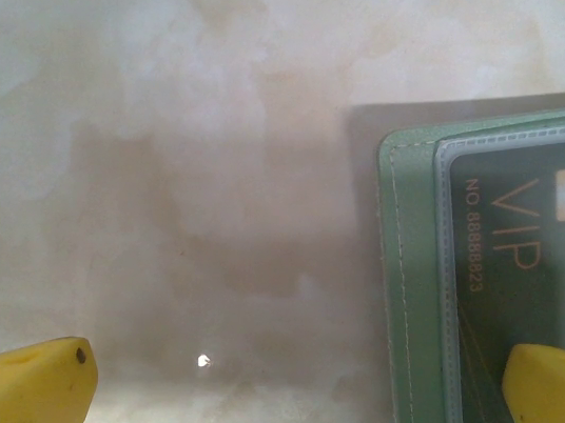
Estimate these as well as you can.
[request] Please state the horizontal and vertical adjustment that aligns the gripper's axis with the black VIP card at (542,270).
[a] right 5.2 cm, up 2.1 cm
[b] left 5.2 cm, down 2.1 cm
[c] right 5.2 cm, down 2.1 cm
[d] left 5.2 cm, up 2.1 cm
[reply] [a] right 5.2 cm, up 2.1 cm
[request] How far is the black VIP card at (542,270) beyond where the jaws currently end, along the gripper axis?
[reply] 0.5 cm
